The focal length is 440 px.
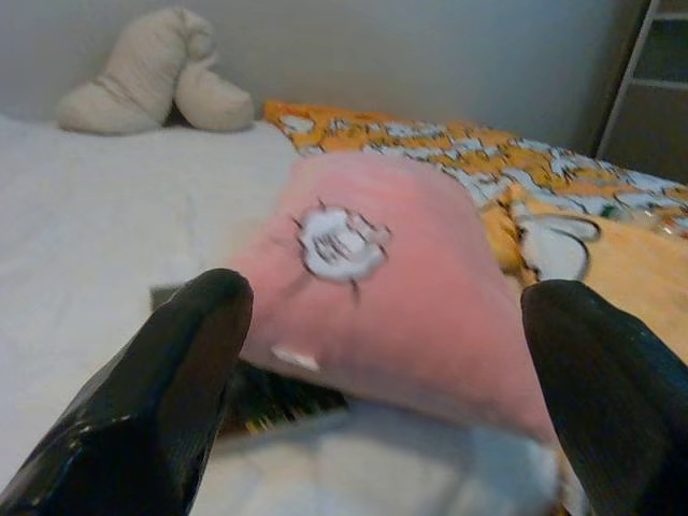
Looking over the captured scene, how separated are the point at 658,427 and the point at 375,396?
0.258 metres

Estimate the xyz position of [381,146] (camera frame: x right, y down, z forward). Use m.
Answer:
(0.086, -0.283, 1.100)

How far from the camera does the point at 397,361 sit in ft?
0.949

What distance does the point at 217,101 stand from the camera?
1.111 meters

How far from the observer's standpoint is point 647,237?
52.6cm

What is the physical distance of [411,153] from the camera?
1062mm

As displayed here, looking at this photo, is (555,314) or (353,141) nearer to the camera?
(555,314)

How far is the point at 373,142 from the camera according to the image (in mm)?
1125

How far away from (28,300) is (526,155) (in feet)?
3.616

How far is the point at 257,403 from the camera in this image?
13.05 inches

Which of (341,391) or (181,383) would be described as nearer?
(181,383)

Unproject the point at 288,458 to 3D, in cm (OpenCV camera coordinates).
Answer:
(-4.2, 14.4, 31.5)

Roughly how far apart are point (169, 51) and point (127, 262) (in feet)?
2.528

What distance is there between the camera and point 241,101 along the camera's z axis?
113.9 centimetres

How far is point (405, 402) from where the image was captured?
306mm

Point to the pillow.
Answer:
[366,259]

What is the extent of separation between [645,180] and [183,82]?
115.2 cm

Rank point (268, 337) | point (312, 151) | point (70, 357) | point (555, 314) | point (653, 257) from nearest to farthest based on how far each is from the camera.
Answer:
point (555, 314) → point (268, 337) → point (70, 357) → point (653, 257) → point (312, 151)
